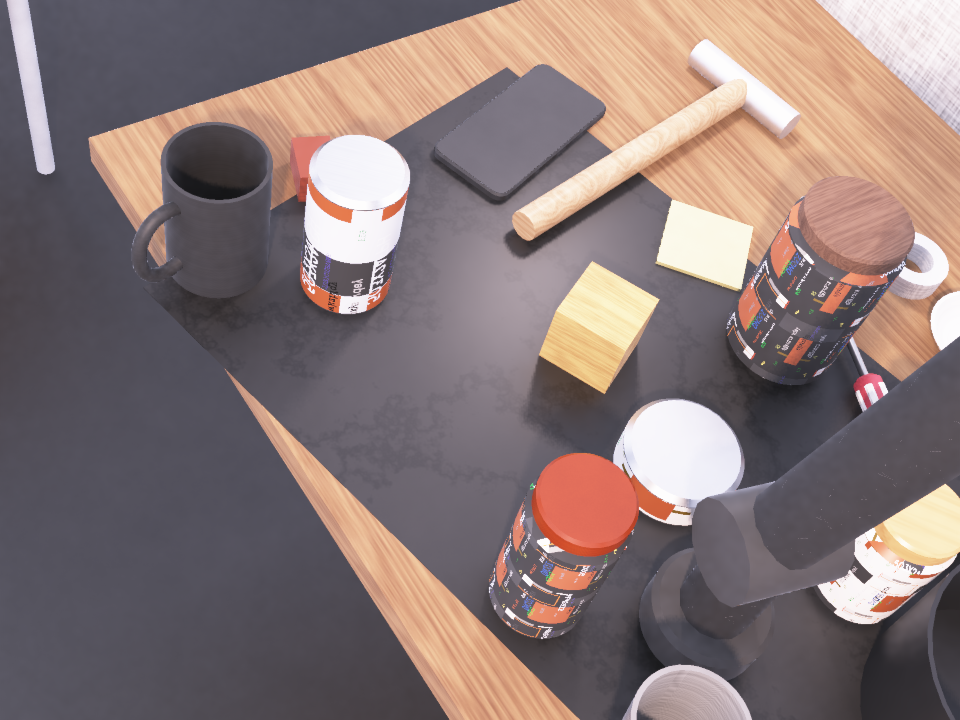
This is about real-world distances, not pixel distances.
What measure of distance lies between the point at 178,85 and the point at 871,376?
153.7cm

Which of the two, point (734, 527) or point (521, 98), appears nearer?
point (734, 527)

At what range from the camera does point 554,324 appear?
0.84m

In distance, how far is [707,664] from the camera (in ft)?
2.39

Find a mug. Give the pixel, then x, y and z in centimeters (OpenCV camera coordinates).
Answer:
(209,229), at (-17.8, -8.6, 78.9)

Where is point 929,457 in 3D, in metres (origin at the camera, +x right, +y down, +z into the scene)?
(0.190, 0.041, 0.507)

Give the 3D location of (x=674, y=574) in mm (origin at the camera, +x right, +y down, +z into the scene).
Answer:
(122, 135, 754)

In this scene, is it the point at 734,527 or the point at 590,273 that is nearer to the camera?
the point at 734,527

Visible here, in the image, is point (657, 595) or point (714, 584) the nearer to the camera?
point (714, 584)

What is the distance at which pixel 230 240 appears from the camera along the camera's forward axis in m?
0.80

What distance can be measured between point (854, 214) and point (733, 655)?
302 millimetres

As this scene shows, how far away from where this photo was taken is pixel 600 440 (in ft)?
2.76

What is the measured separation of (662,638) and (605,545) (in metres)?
0.12

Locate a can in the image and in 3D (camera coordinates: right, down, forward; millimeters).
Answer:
(352,222), at (-83, -89, 776)

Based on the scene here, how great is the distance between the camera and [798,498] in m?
0.60

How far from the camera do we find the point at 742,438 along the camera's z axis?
34.06 inches

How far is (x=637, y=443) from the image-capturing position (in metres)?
0.80

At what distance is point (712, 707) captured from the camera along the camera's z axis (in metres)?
0.65

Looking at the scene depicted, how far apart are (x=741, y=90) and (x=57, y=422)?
109.8 cm
